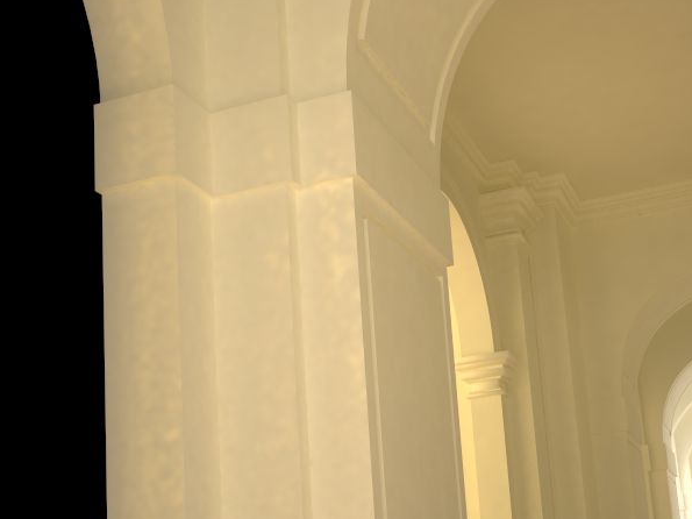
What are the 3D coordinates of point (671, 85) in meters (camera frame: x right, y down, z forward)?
(3.31, -1.76, 10.48)

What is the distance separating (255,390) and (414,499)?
96 cm

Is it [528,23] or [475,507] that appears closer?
[528,23]

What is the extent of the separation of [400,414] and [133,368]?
127 centimetres

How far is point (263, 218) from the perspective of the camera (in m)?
4.94

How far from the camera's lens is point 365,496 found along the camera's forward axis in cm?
442

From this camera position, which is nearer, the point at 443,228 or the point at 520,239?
the point at 443,228

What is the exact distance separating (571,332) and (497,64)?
374 cm

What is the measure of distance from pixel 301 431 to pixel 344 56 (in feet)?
6.02

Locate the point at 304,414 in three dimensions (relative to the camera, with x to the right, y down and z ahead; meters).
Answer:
(-0.19, 0.71, 4.63)

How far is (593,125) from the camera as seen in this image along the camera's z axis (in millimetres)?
11238

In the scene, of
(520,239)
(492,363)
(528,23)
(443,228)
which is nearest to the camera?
(443,228)

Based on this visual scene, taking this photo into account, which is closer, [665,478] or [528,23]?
[528,23]

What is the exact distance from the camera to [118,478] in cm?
450

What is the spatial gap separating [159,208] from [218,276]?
0.41 meters

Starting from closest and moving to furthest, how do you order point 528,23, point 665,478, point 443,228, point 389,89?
point 389,89
point 443,228
point 528,23
point 665,478

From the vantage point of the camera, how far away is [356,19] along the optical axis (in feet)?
17.3

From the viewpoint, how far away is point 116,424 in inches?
180

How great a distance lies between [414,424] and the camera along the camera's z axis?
16.7 feet

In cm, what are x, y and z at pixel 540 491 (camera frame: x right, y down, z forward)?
(211, 251, 1075)

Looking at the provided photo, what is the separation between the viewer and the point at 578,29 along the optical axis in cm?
948

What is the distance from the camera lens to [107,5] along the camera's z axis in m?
5.15

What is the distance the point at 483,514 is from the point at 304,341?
21.2 feet
